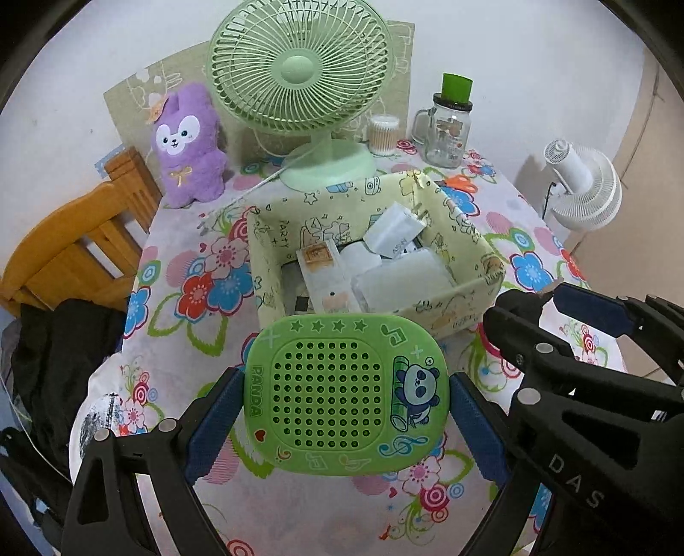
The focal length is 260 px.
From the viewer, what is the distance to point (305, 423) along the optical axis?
102mm

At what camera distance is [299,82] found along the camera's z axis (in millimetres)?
210

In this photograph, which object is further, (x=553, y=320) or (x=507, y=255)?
(x=507, y=255)

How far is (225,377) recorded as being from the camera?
0.100 metres

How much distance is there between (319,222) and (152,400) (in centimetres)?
28.6

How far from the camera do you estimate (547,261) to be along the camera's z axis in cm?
32.1

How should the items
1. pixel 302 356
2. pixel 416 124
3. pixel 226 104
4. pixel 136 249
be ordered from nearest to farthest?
pixel 302 356, pixel 226 104, pixel 416 124, pixel 136 249

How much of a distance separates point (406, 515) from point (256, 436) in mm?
186

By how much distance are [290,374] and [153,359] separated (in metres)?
0.266

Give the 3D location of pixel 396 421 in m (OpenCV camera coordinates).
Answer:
(0.022, 0.052, 0.102)

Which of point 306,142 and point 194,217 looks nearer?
point 194,217

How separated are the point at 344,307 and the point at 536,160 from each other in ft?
2.889

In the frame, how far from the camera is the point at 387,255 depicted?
30.1 cm

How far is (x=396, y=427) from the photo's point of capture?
0.101 m

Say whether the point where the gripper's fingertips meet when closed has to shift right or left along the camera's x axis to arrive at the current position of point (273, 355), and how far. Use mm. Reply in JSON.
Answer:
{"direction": "left", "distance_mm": 31}

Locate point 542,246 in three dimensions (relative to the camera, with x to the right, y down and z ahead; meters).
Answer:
(0.326, -0.087, 0.337)

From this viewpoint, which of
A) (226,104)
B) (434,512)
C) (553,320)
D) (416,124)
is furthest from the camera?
(416,124)

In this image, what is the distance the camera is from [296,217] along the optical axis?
25.5 centimetres

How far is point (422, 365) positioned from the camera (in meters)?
0.110

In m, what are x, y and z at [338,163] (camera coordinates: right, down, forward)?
(-0.011, -0.232, 0.408)

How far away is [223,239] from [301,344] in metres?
0.305

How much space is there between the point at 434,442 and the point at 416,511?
6.28 inches

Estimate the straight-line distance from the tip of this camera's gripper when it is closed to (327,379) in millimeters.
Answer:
23

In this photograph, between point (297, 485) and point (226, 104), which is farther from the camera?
point (226, 104)

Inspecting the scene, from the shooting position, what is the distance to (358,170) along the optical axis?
0.408 m

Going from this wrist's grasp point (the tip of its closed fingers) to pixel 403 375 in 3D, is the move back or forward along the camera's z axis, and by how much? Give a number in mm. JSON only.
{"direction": "back", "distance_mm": 21}

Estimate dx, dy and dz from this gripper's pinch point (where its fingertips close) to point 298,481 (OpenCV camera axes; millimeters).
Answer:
(-43, 134, 67)
